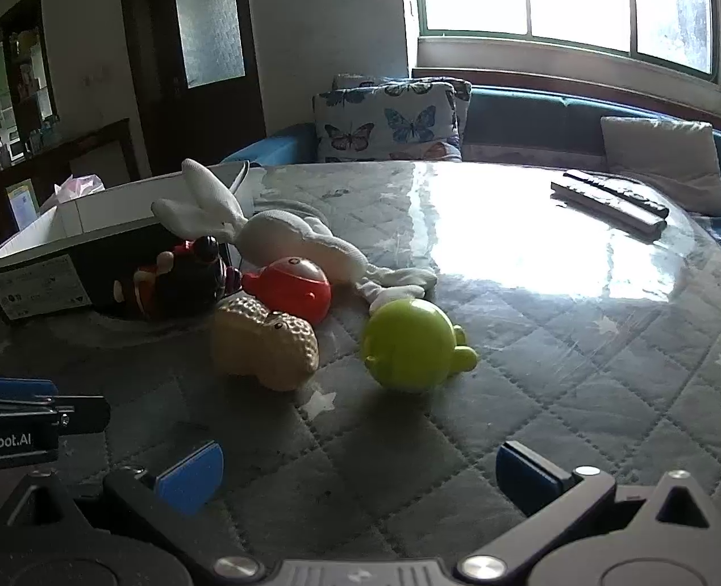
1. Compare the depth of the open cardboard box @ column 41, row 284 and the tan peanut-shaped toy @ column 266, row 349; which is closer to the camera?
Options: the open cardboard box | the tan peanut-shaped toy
the tan peanut-shaped toy
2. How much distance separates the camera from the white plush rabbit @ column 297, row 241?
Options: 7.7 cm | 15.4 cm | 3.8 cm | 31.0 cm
31.0 cm
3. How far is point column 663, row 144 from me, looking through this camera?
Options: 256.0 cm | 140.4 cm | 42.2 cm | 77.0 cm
140.4 cm
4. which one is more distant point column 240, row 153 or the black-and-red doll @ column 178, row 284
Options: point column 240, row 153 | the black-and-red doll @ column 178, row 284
point column 240, row 153
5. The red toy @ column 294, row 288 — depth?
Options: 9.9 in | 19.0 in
9.9 in
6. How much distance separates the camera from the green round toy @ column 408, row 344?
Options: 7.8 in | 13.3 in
7.8 in
